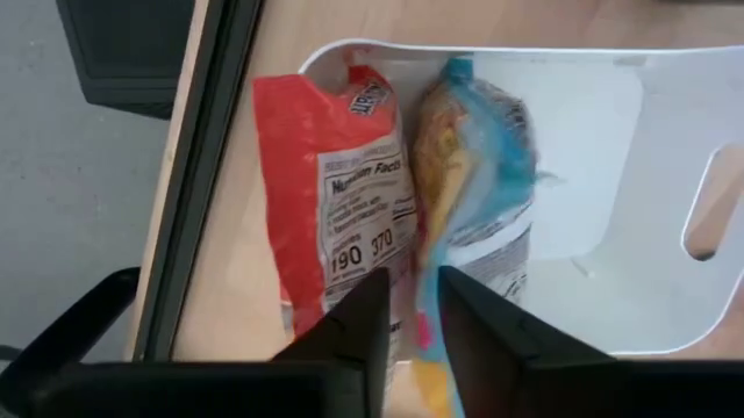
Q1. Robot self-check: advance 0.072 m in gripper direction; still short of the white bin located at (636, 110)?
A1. yes

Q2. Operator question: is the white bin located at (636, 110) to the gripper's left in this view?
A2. no

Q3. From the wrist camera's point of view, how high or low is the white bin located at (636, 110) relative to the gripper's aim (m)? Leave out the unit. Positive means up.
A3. +0.037

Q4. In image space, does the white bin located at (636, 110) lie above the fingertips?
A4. yes

